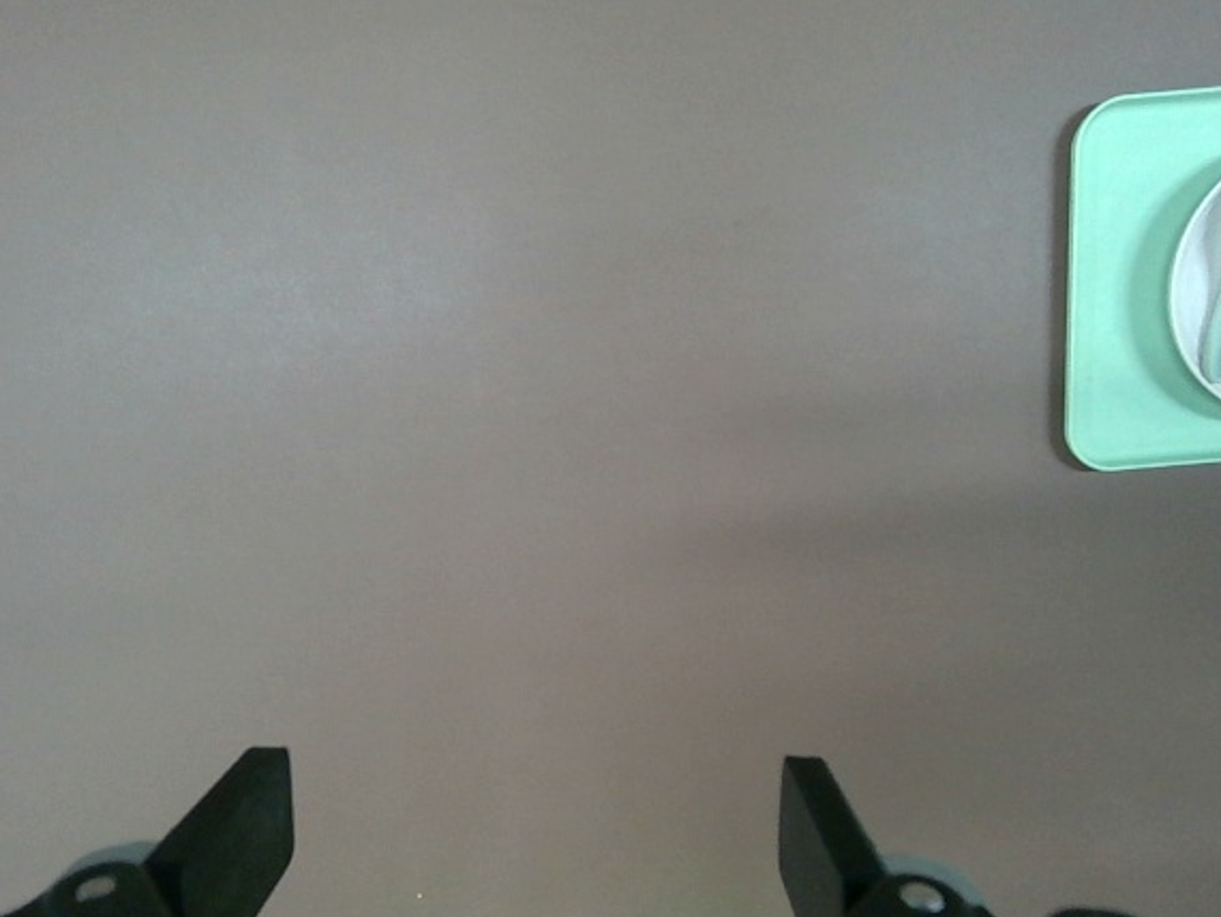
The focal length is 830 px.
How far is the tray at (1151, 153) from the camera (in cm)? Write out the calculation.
Actual size ≈ 26.6 cm
Edges: (1166, 93), (1166, 463)
Apparent size = 463 - 93 = 370 px
Depth = focal length × actual size / apparent size = 830 × 26.6 / 370 = 59.7 cm
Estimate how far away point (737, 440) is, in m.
0.626
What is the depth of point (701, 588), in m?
0.646
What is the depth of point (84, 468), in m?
0.625
